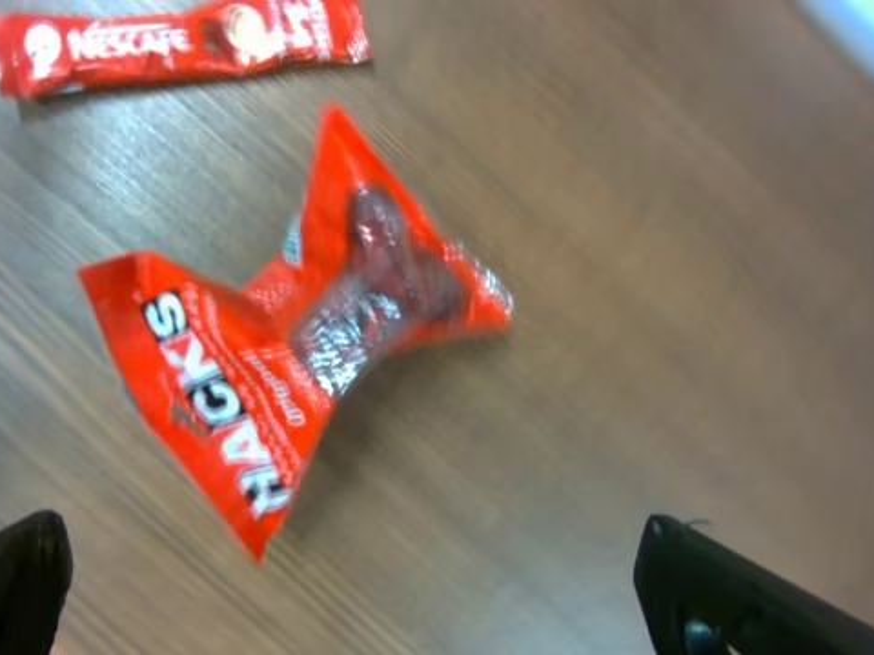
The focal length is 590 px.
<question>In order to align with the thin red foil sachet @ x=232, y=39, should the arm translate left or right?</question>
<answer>left</answer>
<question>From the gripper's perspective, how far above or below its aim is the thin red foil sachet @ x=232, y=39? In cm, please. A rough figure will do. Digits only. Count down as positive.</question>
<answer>-8</answer>
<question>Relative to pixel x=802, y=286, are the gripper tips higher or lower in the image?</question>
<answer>lower</answer>
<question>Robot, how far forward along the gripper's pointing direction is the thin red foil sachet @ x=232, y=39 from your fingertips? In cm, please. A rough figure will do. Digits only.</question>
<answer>21</answer>
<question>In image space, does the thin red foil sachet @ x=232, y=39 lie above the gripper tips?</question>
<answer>yes</answer>
